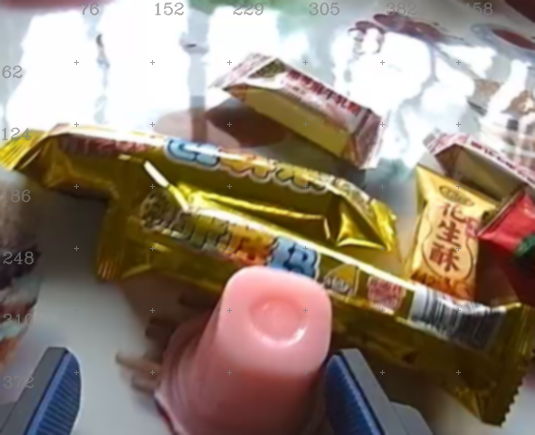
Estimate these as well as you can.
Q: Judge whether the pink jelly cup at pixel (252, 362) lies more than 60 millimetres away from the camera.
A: Yes.
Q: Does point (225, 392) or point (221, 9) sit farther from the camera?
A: Point (221, 9).
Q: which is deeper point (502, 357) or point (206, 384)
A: Point (502, 357).
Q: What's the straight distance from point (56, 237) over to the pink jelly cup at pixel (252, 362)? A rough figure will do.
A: 85 millimetres.
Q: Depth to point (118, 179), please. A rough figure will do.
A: 148 millimetres.
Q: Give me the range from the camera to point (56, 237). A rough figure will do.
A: 151 millimetres.
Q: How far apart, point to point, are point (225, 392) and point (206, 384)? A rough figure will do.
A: 6 millimetres.
